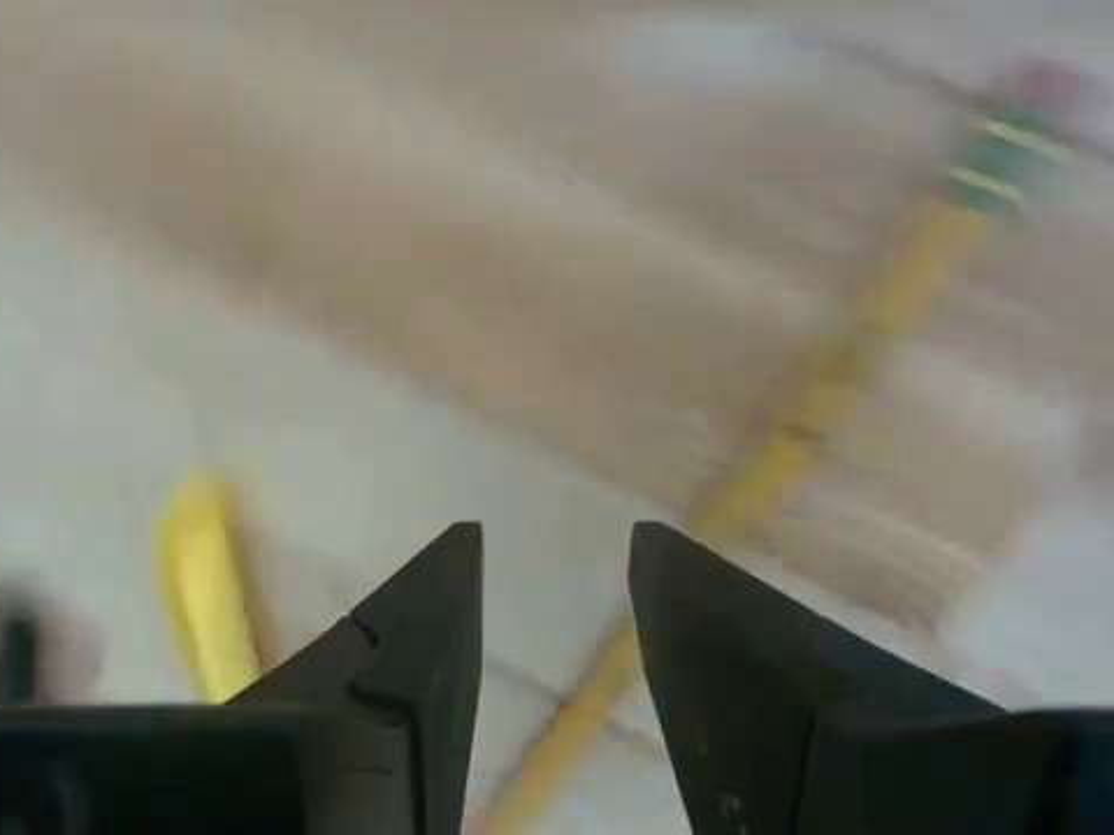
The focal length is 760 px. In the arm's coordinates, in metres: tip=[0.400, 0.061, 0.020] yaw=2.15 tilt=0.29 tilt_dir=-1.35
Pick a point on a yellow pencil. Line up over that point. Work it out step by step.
Yellow pencil: pixel (815, 416)
Going straight down, the gripper lands at: (591, 482)
Gap right in the image ≈ 0.037 m
Gap up in the image ≈ 0.015 m
Image right, in the arm's axes = (cos(yaw), sin(yaw)) = (cos(2.15), sin(2.15)) = (-0.547, 0.837)
Image up, in the arm's axes = (-sin(yaw), cos(yaw)) = (-0.837, -0.547)
Move = gap right · image right + gap up · image up = 0.037 · (-0.547, 0.837) + 0.015 · (-0.837, -0.547) = (-0.033, 0.023) m
Goal = tip + move = (0.400, 0.061) + (-0.033, 0.023) = (0.367, 0.084) m
Distance to move = √((-0.033)² + 0.023²) = 0.040 m
Lined up before moving (within 0.02 m)? 0.040 ≥ 0.02, so no
